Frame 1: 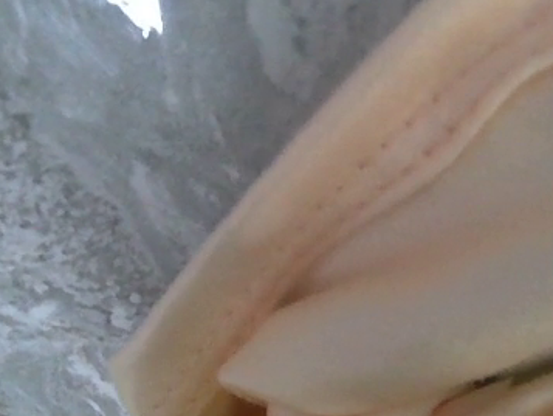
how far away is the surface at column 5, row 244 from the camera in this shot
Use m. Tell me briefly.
Maybe 0.080m.
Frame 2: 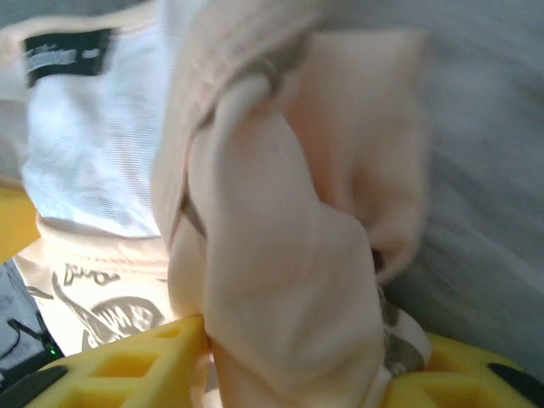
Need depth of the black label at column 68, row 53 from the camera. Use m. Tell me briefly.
I'd estimate 0.110m.
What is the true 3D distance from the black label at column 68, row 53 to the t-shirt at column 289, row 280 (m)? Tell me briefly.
0.107m
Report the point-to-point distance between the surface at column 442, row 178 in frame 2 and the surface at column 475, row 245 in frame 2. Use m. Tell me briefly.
The distance is about 0.015m.
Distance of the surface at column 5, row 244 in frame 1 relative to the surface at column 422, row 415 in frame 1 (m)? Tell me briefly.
I get 0.055m.
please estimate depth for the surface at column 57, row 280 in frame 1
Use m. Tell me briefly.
Around 0.083m.
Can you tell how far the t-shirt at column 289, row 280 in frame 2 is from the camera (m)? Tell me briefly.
About 0.066m from the camera.
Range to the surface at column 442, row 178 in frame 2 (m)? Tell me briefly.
Looks like 0.067m.
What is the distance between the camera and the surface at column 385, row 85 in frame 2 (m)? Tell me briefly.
0.065m from the camera.
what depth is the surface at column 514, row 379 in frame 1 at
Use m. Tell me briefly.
That's 0.065m.
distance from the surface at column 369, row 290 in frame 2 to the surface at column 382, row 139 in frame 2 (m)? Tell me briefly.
About 0.031m apart.
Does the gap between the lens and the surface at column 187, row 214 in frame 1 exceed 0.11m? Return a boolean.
false
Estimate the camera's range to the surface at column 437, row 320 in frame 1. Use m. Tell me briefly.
0.059m from the camera.
